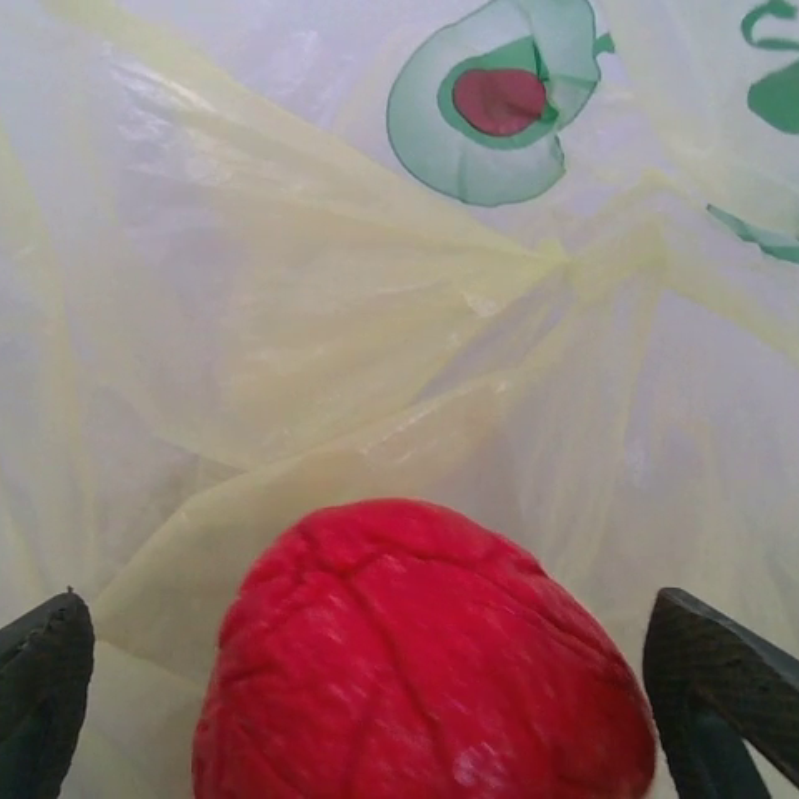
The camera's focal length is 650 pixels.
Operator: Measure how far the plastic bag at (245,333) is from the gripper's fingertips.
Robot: roughly 116 millimetres
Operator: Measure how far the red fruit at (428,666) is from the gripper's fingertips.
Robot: roughly 16 millimetres
